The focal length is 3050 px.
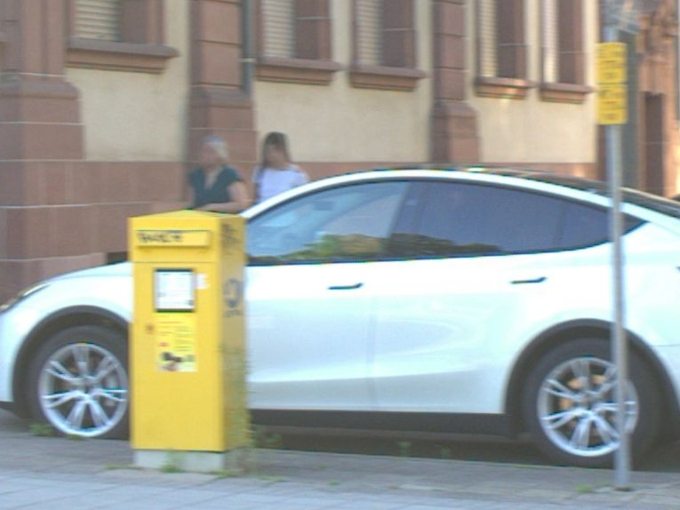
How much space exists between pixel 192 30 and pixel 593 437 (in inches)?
424

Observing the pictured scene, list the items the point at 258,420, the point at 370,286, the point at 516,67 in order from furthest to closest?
the point at 516,67, the point at 370,286, the point at 258,420

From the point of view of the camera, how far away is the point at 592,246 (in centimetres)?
1642

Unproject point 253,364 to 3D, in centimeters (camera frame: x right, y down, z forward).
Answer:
(-44, 56, 1555)

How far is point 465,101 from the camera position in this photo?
1313 inches

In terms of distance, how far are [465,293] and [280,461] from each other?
5.03 ft

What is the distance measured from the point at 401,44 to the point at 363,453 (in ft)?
53.1

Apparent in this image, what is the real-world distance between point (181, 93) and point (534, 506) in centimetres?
1233

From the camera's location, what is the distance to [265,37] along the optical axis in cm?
2763

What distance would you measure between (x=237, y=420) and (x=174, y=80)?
35.1 feet

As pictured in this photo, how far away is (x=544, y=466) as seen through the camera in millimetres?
16147

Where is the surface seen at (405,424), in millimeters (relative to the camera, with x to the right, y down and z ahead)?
(362, 928, 16816)

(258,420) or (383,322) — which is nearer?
(258,420)

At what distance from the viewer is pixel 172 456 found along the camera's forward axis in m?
15.6

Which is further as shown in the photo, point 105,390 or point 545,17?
point 545,17

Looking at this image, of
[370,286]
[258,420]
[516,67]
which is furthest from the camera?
[516,67]

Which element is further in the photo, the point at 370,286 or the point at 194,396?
the point at 370,286

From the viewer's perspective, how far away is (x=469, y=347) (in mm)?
16519

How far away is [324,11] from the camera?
2999cm

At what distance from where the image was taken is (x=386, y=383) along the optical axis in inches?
656

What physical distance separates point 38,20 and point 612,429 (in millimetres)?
8274

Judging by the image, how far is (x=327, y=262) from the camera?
1682 centimetres

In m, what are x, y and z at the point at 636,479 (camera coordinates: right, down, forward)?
(1.51, 1.13, 15.61)
